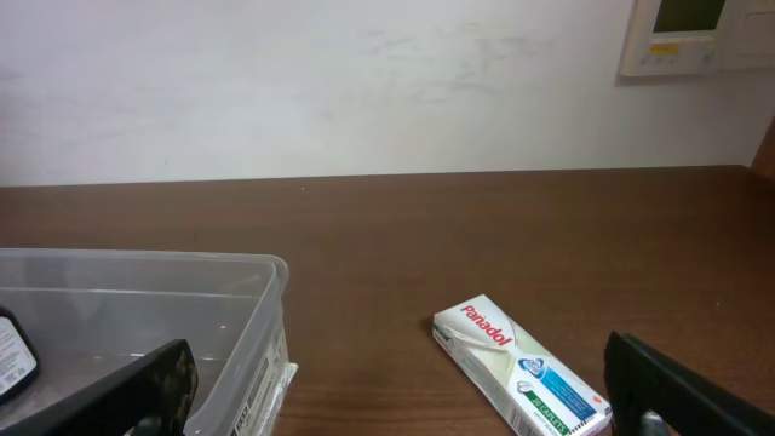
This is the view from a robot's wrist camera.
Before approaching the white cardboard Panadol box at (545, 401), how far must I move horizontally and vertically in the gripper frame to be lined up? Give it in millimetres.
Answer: Move the gripper 97 millimetres to the right and 129 millimetres down.
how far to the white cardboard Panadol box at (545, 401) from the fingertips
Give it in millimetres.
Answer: roughly 189 millimetres
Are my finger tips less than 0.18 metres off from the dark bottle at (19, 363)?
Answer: no
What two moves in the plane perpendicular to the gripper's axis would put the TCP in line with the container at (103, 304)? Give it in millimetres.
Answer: The alignment correction needed for the container at (103, 304) in the gripper's frame is 210 millimetres to the left and 109 millimetres down.
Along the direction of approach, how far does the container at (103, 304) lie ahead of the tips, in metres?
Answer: 0.163 metres ahead.
